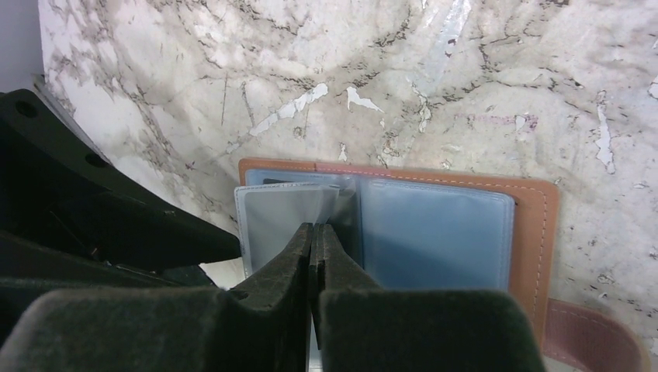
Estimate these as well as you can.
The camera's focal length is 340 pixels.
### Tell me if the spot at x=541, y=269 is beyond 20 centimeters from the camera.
nope

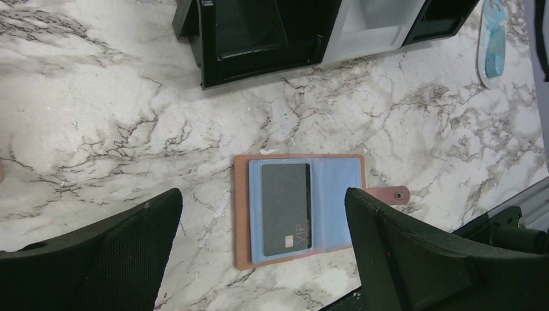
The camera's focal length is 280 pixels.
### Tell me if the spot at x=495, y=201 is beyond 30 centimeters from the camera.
yep

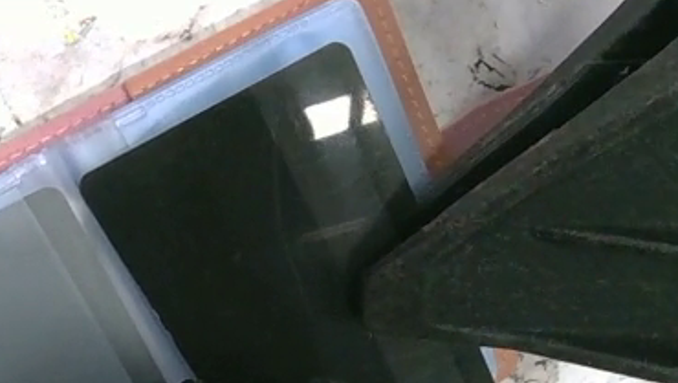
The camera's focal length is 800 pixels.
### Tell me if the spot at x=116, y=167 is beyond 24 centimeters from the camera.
nope

